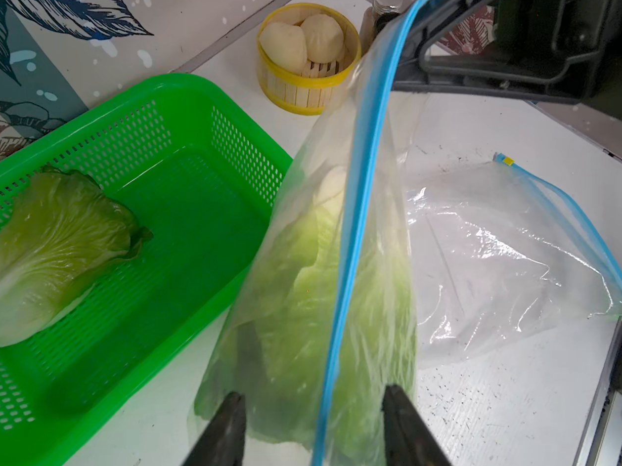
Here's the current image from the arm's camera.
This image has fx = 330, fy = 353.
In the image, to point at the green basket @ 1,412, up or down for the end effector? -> Down.
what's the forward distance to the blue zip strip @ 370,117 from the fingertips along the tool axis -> 44 mm.
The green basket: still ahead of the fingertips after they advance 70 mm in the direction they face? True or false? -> True.
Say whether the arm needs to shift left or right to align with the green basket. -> Left.
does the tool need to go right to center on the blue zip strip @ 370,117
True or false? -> True.
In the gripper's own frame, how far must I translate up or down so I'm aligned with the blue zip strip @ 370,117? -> Up by 66 mm.
